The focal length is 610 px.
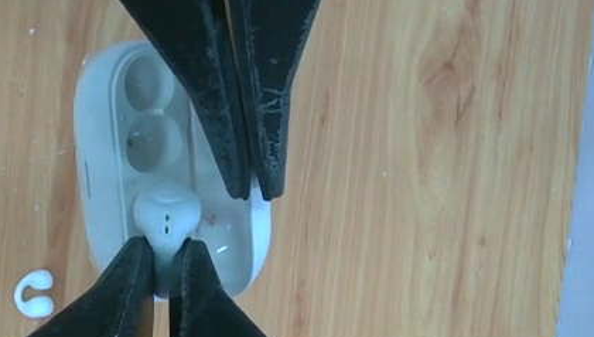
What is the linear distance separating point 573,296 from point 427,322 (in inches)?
5.88

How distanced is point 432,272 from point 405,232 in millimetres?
42

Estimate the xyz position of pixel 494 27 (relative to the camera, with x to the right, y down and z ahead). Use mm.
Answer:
(153, -112, 524)

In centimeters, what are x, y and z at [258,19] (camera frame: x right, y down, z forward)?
(-0.6, -2.3, 9.5)

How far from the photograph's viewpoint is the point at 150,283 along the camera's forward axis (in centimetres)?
10.9

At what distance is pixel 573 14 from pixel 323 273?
321mm

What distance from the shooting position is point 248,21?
95mm

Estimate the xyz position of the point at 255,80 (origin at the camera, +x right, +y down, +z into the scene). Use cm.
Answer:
(-0.8, -1.5, 10.7)

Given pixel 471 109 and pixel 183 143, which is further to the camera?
pixel 471 109

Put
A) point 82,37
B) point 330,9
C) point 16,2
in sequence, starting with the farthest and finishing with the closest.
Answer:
1. point 330,9
2. point 82,37
3. point 16,2

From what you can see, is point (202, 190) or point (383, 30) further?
point (383, 30)

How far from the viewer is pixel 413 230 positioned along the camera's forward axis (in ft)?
1.605

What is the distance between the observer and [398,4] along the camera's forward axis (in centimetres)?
47.4

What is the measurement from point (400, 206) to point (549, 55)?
195 mm

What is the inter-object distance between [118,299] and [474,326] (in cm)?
47.2

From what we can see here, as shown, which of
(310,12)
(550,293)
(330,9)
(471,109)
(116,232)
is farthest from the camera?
(550,293)

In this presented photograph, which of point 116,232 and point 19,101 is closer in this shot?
point 116,232

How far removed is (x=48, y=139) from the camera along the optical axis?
34.2cm

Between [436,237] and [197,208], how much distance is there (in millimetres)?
387

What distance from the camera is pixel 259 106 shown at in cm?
11.3

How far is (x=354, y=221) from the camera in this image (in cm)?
46.0

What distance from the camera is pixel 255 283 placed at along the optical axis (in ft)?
1.372

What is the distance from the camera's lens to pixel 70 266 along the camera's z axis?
351 millimetres
